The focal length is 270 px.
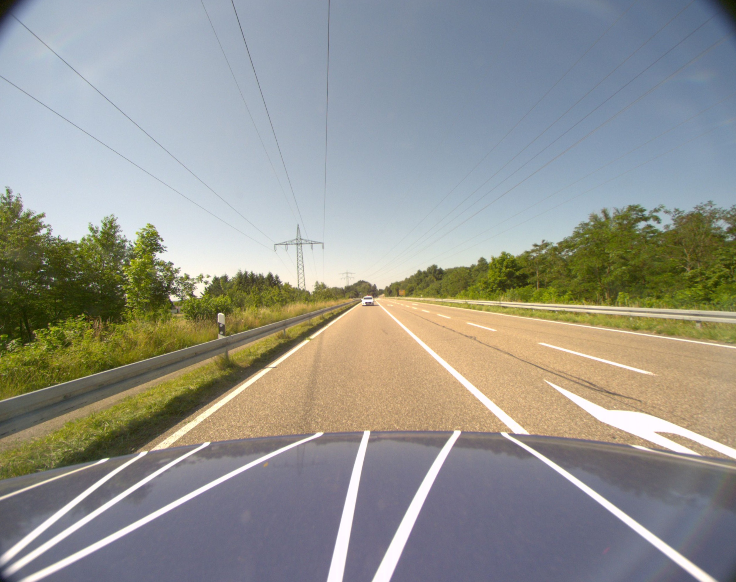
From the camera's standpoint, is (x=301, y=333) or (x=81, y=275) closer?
(x=301, y=333)

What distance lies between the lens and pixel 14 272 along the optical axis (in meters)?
12.8

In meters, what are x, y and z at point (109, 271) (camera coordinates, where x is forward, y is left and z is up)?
(15.64, 15.13, 1.13)

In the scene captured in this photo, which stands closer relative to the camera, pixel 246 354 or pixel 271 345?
pixel 246 354

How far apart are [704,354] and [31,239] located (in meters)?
26.3

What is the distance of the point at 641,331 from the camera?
9089 mm

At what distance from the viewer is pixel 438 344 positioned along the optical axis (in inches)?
338

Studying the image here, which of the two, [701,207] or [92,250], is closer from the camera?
[92,250]

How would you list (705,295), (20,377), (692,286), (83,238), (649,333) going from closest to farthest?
1. (20,377)
2. (649,333)
3. (705,295)
4. (692,286)
5. (83,238)

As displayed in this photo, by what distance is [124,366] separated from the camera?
690 centimetres

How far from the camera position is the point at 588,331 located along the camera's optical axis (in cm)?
1016

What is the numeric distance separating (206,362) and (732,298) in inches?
737

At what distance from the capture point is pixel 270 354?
291 inches

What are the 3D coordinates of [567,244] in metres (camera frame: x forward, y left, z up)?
(26.03, -19.35, 4.41)

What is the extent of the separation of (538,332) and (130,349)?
13.8m

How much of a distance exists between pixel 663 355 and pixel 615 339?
2206 mm

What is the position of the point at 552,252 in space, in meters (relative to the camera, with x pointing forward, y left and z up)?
(27.52, -18.87, 3.89)

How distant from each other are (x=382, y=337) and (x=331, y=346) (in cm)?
219

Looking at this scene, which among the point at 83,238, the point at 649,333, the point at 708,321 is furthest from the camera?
the point at 83,238

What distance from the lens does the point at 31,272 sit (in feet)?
42.1

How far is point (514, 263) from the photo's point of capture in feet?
109

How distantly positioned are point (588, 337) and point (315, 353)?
8990mm

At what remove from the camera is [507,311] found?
18235 mm
